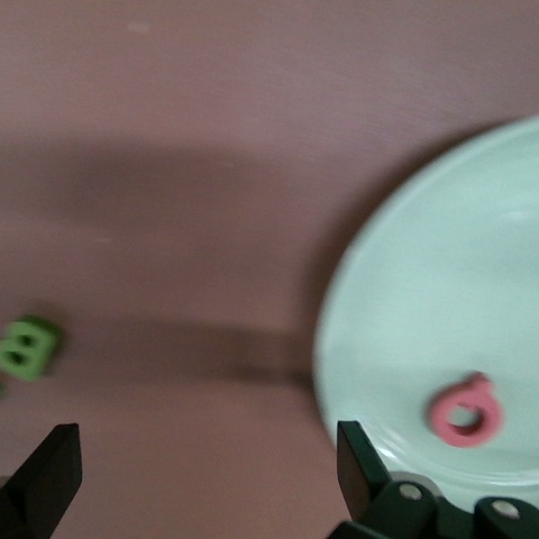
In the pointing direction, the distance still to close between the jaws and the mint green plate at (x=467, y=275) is 37 mm.
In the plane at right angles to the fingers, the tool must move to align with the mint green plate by 115 mm right and 54 mm up.
